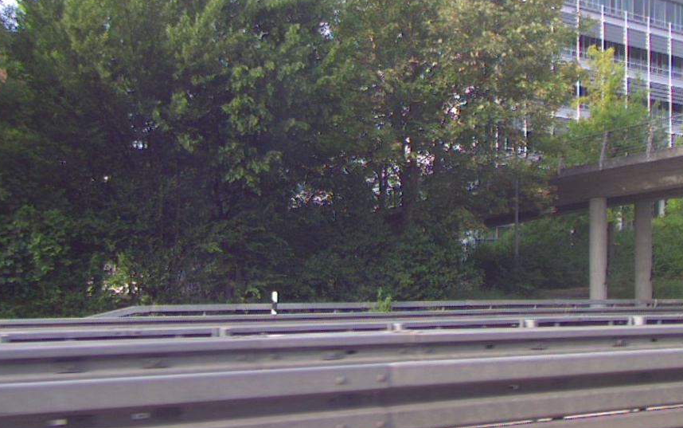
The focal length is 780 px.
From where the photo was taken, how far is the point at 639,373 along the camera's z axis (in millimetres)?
4664

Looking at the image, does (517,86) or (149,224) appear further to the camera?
(517,86)

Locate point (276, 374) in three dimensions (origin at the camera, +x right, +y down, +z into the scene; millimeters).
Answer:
(-270, 633, 3189)

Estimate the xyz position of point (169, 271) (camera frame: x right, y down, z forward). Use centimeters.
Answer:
(-464, 148, 2060)

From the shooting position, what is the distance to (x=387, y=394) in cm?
361

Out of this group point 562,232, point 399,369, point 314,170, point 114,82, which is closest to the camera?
point 399,369

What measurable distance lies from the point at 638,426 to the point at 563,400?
740 millimetres

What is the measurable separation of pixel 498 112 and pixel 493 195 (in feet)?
22.7

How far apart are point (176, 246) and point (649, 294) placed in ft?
57.9

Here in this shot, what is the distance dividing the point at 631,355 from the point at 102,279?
16.8 m

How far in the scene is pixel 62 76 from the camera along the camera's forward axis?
1731 centimetres

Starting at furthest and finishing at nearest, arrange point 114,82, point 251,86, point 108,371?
point 251,86 > point 114,82 > point 108,371

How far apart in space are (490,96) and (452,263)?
5.68m

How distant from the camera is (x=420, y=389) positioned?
3781mm

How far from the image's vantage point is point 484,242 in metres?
42.3

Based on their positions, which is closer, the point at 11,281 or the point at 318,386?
the point at 318,386

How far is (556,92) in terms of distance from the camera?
23016 mm

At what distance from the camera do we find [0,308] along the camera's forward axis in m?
18.2

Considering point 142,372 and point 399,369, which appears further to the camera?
point 399,369

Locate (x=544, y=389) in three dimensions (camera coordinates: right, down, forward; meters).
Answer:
(1.03, 0.87, 4.17)

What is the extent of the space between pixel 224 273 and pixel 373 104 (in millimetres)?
7799

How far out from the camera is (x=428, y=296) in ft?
78.0

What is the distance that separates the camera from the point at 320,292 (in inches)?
915
